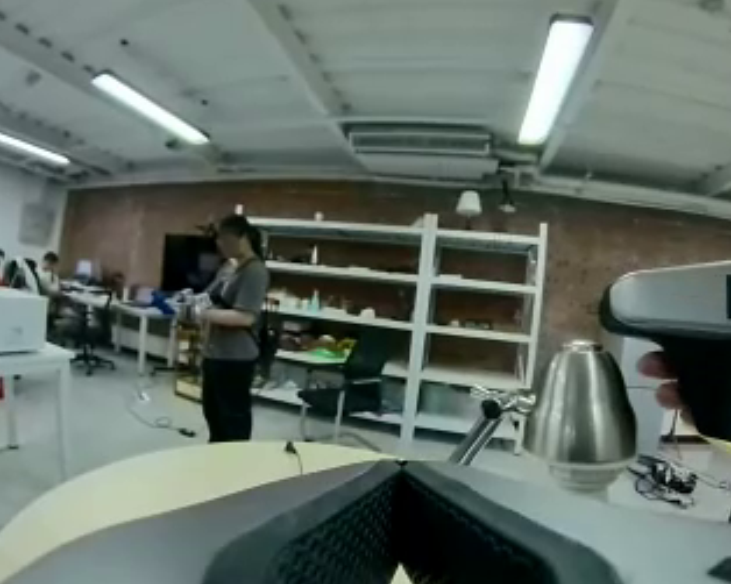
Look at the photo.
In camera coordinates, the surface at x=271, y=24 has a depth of 1.77 metres.
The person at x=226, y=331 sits 1.87 metres from the camera.
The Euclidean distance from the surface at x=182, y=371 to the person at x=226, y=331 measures 2.35 metres.
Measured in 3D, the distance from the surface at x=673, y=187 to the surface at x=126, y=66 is 5.52 metres.
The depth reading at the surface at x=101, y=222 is 4.82 metres.
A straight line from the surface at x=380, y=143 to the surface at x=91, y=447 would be 3.28 metres long.
